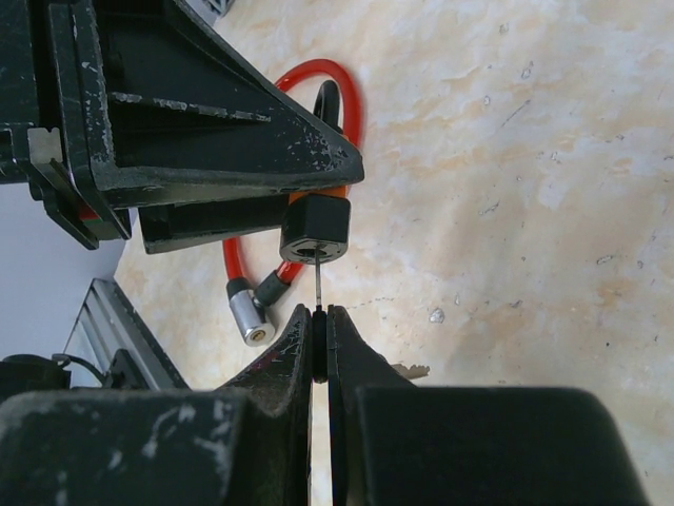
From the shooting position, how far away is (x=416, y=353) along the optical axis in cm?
23.2

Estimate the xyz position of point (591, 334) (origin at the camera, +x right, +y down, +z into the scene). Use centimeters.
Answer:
(11.0, 3.4, 17.6)

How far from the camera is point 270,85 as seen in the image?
0.134 meters

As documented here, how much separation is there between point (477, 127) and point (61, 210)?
214mm

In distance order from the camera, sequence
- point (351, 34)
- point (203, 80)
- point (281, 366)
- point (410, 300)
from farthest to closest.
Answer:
point (351, 34) → point (410, 300) → point (203, 80) → point (281, 366)

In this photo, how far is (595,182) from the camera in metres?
0.190

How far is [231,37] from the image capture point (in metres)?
0.531

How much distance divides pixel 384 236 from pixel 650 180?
141mm

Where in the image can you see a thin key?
(318, 283)

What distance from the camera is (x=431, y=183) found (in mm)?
254

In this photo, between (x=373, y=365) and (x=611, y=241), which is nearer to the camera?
(x=373, y=365)

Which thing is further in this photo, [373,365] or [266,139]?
[266,139]

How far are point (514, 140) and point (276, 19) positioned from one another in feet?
1.146

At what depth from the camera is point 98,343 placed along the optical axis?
0.571 metres

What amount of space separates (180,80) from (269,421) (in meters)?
0.115

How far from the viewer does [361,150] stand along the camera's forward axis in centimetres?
30.5

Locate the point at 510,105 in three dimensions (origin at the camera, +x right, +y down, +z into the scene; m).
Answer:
(0.098, -0.085, 0.231)

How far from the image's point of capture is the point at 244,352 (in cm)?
34.0
